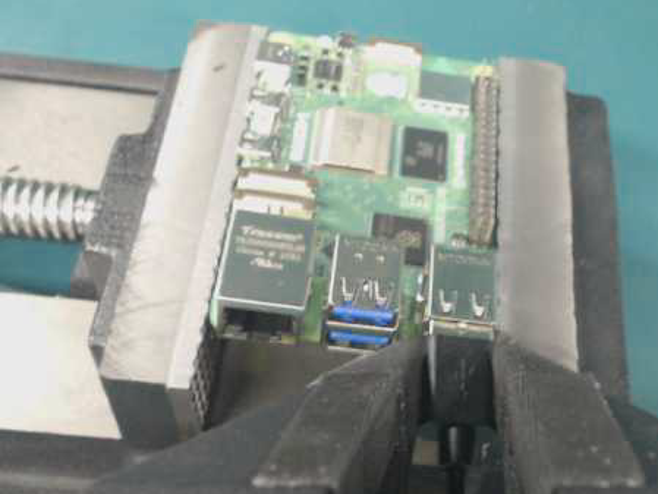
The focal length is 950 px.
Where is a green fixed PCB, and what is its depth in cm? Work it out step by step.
Position in the image: (362, 197)
Edges: (236, 181), (494, 205)
Apparent span = √((494 − 236)² + (205 − 181)²) = 259 px
Real span ≈ 5.5 cm
Depth = focal length × real span ÷ apparent span = 950 × 5.5 ÷ 259 = 20.2 cm
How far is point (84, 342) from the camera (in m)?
0.202
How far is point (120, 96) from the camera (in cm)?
25.3
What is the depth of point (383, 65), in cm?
23.2
